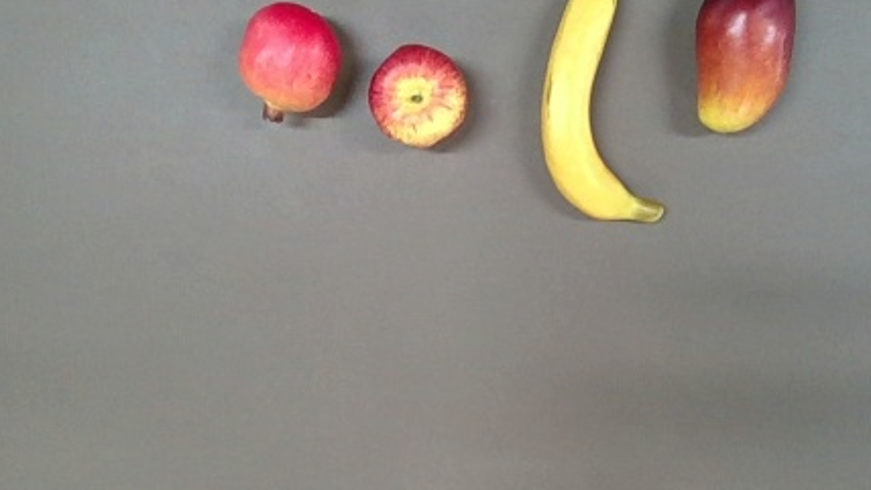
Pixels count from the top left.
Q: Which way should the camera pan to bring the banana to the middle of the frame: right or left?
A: Right
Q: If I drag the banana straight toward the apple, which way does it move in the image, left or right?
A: Left
